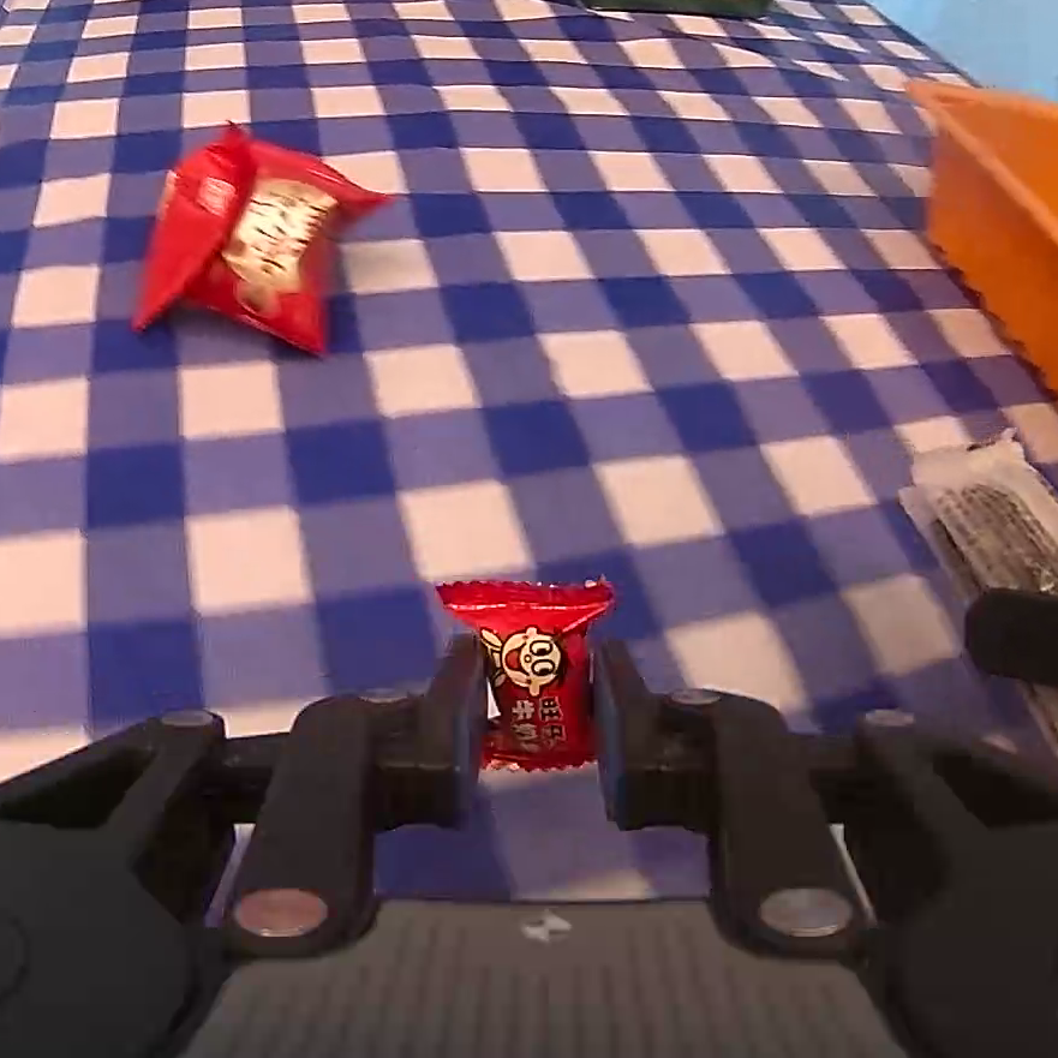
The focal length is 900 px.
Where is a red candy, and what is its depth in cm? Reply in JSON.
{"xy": [527, 688], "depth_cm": 14.3}
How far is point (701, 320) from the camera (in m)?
0.307
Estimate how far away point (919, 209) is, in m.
0.400
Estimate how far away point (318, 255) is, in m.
0.259
